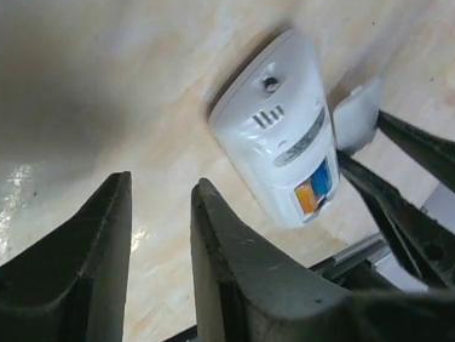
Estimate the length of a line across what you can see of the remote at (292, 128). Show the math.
Actual size ≈ 4.3 cm
Edge pixels: (234, 168), (328, 105)
Apparent size = √((328 − 234)² + (168 − 105)²) = 113 px
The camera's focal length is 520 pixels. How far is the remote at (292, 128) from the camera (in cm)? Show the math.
Depth = focal length × actual size ÷ apparent size = 520 × 4.3 ÷ 113 = 19.8 cm
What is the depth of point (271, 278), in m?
0.08
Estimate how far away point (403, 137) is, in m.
0.27
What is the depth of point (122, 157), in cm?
16.0
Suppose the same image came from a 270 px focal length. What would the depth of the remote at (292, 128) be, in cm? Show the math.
Depth = focal length × actual size ÷ apparent size = 270 × 4.3 ÷ 113 = 10.3 cm
